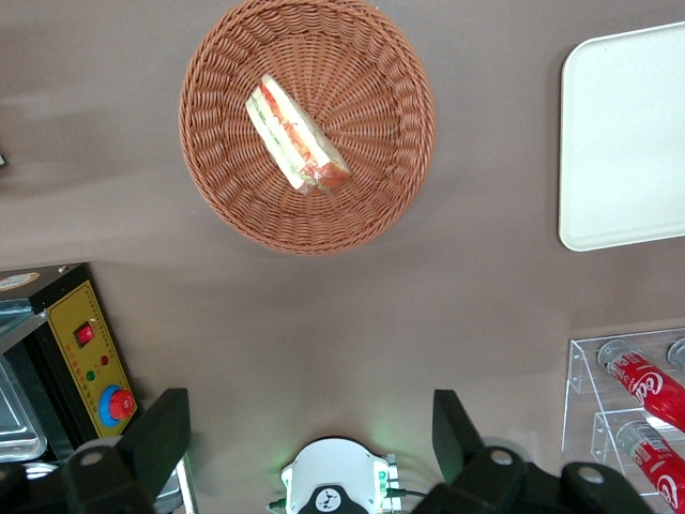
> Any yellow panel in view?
yes
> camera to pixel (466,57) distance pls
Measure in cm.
49.2
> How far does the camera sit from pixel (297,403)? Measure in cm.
68.6
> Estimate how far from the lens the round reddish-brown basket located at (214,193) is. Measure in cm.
50.8
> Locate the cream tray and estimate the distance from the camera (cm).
(626,140), 52.4 cm
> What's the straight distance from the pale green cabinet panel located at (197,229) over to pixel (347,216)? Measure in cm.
no pale green cabinet panel in this image
